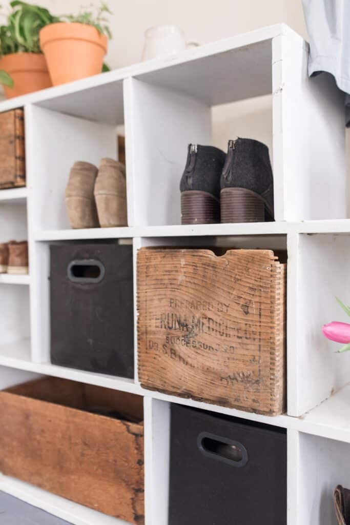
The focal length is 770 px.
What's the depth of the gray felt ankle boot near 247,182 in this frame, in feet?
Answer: 5 feet
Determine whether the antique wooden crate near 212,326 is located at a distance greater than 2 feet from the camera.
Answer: yep
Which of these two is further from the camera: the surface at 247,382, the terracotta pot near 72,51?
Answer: the terracotta pot near 72,51
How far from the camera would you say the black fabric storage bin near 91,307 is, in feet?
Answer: 5 feet
